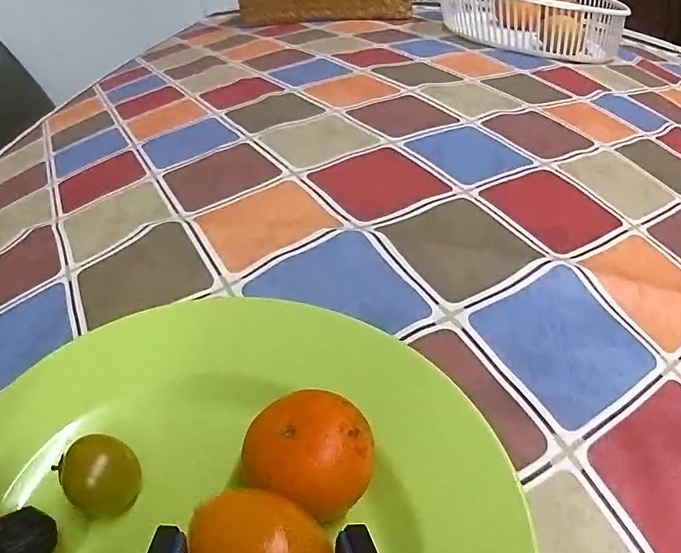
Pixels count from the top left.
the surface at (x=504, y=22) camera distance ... 544 mm
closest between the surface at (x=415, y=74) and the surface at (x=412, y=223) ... The surface at (x=412, y=223)
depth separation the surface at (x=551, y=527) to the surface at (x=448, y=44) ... 411 mm
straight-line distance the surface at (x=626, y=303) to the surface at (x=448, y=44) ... 438 mm
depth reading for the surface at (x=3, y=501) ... 145 mm
